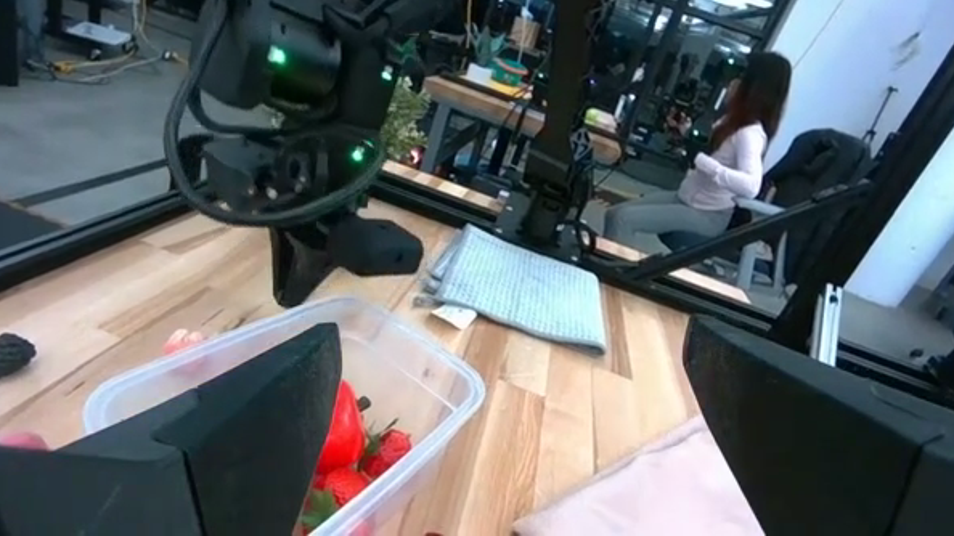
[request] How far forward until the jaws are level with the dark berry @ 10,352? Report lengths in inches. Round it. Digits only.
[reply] 7
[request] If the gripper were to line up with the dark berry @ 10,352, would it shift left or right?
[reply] left
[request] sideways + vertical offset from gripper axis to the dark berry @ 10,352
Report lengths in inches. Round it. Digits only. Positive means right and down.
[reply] [-11, 4]
